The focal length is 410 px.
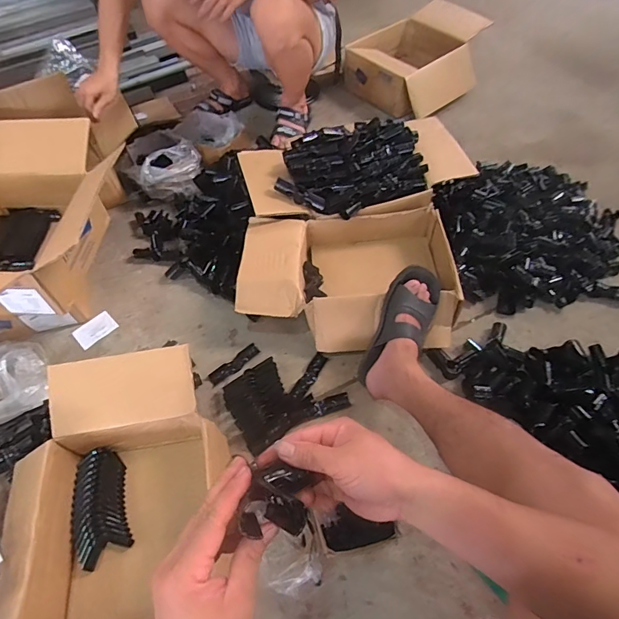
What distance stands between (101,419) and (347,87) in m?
1.430

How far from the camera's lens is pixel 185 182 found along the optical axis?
1239 mm

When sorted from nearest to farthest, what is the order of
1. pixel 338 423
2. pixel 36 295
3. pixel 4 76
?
pixel 338 423 → pixel 36 295 → pixel 4 76

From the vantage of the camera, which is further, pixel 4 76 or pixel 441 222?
pixel 4 76

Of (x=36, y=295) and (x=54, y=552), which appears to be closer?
(x=54, y=552)

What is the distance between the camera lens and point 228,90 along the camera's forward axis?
1.490 m

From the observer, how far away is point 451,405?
67.0 centimetres

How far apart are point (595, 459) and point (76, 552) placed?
36.33 inches

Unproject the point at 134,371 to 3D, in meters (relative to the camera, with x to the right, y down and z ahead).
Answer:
(-0.328, 0.117, 0.757)

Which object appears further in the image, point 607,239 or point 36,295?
point 607,239

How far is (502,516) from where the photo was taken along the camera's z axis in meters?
0.367

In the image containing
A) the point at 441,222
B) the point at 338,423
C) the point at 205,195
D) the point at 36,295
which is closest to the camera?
the point at 338,423

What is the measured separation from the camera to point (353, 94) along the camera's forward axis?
1571mm

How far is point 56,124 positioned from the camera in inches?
38.99

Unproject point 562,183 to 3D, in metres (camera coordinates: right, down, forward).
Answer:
(0.703, -0.347, 1.182)

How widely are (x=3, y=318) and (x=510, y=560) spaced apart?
104.2 cm

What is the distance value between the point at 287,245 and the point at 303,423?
39.2cm

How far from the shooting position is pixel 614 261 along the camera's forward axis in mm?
1042

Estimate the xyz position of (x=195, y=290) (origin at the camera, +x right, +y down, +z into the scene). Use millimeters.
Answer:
(-291, -47, 1046)

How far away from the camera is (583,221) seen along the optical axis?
106.3cm

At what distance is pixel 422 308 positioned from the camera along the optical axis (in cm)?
85.0

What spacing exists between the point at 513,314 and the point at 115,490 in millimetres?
937

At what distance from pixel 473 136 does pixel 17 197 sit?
1461mm
